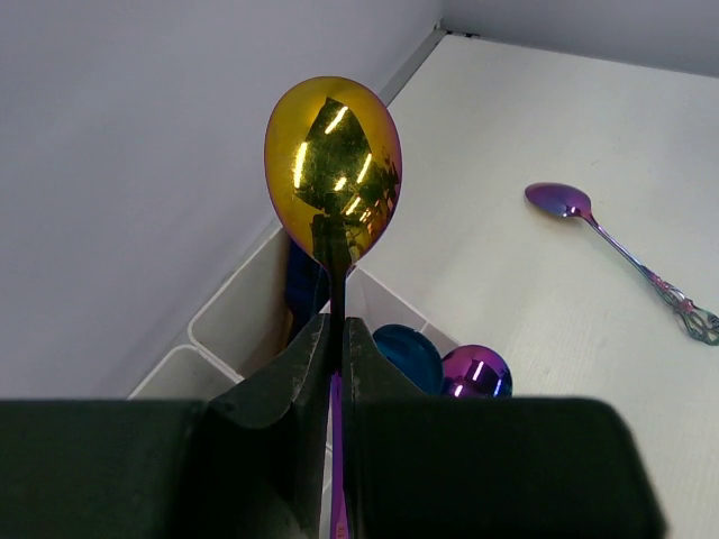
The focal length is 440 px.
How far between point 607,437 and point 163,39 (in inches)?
13.18

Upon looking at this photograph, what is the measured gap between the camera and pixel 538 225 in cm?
40.3

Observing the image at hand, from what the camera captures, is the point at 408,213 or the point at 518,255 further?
the point at 408,213

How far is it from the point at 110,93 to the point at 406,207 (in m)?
0.266

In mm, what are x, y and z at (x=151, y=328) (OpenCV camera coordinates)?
(-172, 44, 368)

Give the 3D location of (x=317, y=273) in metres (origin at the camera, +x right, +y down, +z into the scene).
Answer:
(-0.023, -0.002, 0.263)

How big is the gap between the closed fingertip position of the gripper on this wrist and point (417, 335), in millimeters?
60

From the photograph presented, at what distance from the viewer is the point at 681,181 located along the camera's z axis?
408mm

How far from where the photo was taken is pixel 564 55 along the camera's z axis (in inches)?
21.13

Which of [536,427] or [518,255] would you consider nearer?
[536,427]

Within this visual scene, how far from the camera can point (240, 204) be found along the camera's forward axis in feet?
1.341

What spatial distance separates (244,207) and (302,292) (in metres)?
0.178

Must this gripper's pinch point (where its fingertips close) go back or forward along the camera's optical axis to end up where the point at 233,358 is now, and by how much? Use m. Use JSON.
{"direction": "forward", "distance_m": 0.122}

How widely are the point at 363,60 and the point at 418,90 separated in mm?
80

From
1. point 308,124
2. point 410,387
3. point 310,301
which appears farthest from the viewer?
point 310,301

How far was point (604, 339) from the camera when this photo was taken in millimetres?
336

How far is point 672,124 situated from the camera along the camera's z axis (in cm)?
44.9

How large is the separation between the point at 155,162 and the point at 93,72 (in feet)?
0.231

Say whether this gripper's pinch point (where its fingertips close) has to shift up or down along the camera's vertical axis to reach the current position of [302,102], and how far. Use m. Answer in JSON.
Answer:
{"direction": "up", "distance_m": 0.064}

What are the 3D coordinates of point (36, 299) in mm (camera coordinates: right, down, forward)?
(-201, 14, 274)

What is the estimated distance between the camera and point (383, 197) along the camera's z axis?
11.9 cm

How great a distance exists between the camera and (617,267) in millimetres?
368

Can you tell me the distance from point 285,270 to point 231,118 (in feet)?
0.527

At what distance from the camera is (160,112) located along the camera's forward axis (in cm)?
30.1

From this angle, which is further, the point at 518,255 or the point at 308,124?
the point at 518,255

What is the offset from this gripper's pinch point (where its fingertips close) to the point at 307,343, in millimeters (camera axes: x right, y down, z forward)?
(-7, 1, -33)

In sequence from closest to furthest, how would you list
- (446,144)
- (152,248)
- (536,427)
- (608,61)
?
(536,427), (152,248), (446,144), (608,61)
